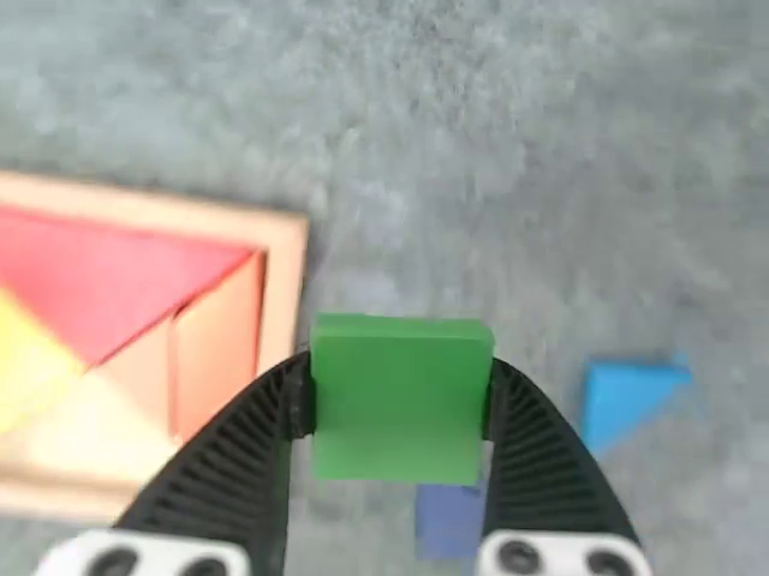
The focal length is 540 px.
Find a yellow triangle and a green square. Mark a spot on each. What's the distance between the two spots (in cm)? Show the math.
Yellow triangle: pixel (39, 369), depth ≈ 16.7 cm
Green square: pixel (401, 383), depth ≈ 11.8 cm
Difference across the image ≈ 11.1 cm
Depth difference = 16.7 − 11.8 = 4.9 cm
Distance = √(difference across the image² + depth difference²) = √(11.1² + 4.9²) = 12.1 cm
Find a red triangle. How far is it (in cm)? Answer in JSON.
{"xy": [100, 282], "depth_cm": 15.7}
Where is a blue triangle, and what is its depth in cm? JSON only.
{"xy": [623, 393], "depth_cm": 17.1}
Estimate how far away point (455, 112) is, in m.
0.141
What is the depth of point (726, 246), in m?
0.156
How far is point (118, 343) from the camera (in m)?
0.163
